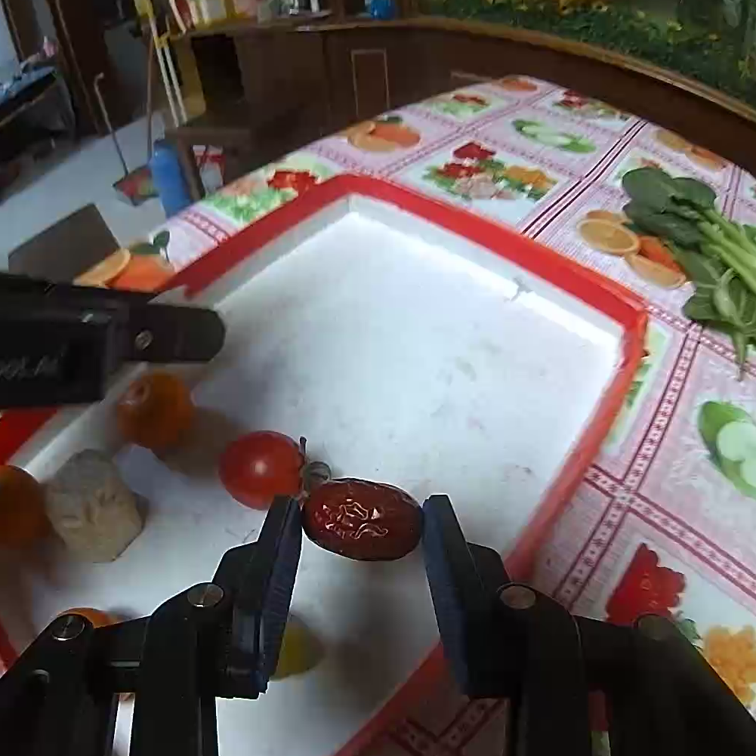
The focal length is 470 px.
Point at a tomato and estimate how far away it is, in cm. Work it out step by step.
Pixel: (264, 463)
Edges: (256, 508), (266, 430)
Apparent span = √((266 − 256)² + (508 − 430)²) = 79 px
Actual span ≈ 2.8 cm
Depth = focal length × actual span ÷ apparent span = 470 × 2.8 ÷ 79 = 16.7 cm
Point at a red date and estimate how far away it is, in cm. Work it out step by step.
Pixel: (352, 517)
Edges: (354, 559), (369, 481)
Apparent span = √((369 − 354)² + (559 − 481)²) = 79 px
Actual span ≈ 2.1 cm
Depth = focal length × actual span ÷ apparent span = 470 × 2.1 ÷ 79 = 12.5 cm
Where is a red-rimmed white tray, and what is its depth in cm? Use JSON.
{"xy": [432, 350], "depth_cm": 21.5}
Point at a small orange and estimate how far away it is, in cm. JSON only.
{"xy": [155, 411], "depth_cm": 17.9}
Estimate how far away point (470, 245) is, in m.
0.24
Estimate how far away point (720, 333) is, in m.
0.21
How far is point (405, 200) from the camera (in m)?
0.26
